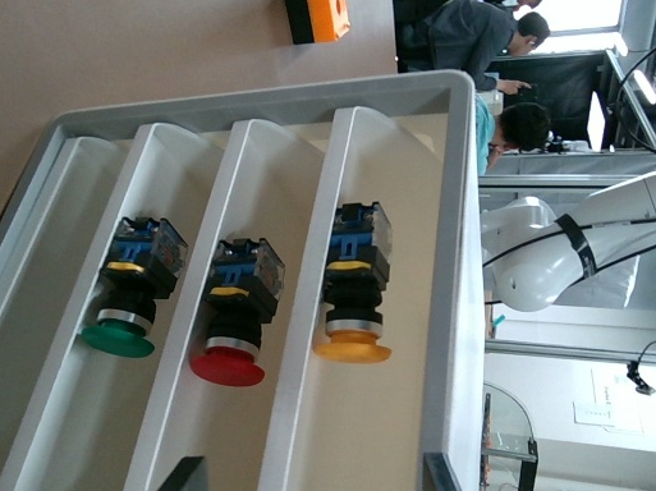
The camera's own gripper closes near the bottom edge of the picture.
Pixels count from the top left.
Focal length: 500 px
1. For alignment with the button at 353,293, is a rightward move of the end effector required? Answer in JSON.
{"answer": true}
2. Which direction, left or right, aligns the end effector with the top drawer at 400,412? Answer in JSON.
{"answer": "right"}
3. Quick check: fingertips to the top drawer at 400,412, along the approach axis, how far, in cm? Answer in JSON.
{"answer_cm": 7.2}
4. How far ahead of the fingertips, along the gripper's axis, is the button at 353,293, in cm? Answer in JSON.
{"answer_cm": 9.2}
